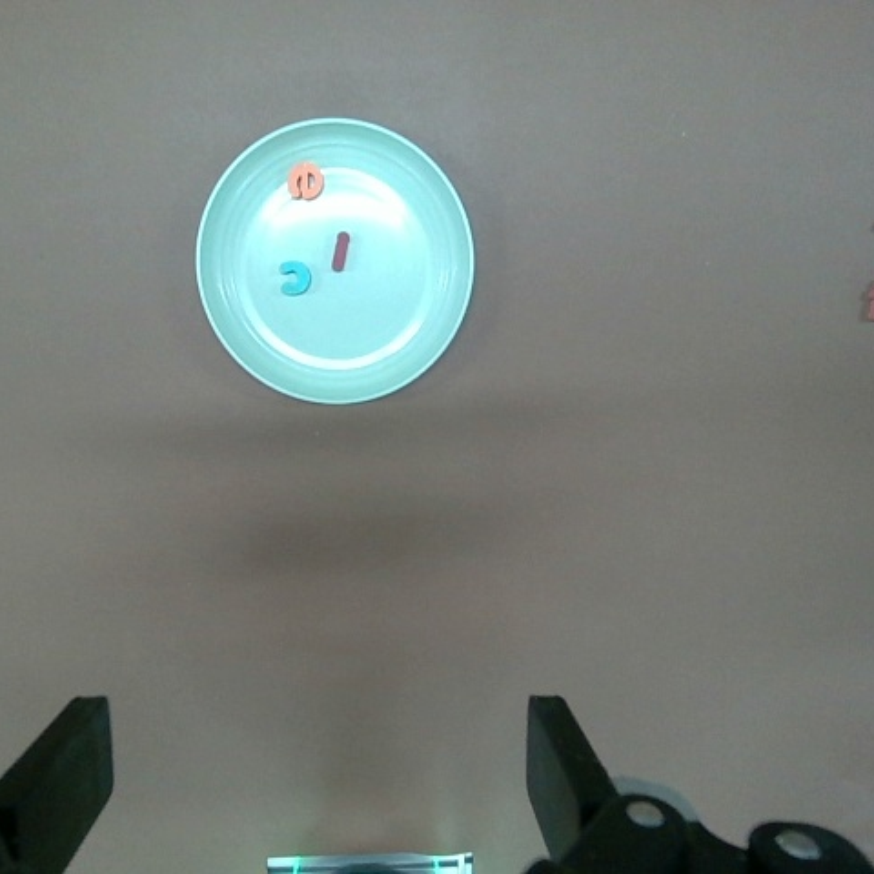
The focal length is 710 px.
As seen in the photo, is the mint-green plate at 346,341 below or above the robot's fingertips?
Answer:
above
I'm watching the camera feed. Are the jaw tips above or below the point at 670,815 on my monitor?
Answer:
above
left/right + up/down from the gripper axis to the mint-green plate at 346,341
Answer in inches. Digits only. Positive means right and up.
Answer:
[-0.2, 4.2]
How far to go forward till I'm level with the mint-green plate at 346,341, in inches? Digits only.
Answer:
14.9
